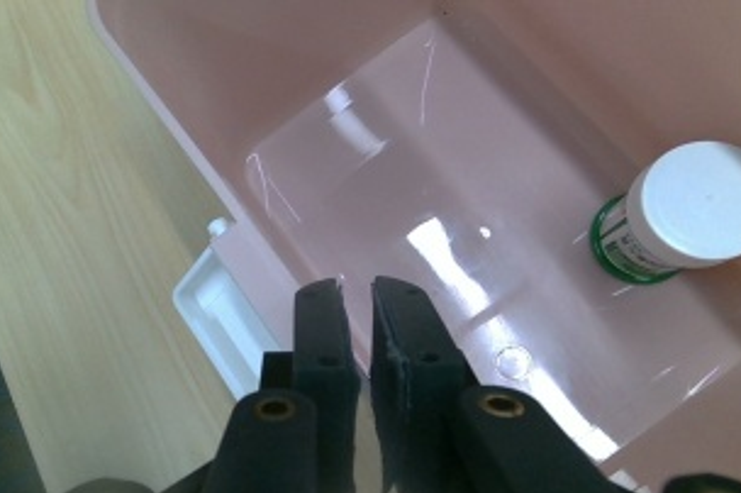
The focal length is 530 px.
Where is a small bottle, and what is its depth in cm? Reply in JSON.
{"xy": [695, 213], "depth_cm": 17.3}
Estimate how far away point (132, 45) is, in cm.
15.6
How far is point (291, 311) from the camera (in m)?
0.10
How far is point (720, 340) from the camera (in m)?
0.21
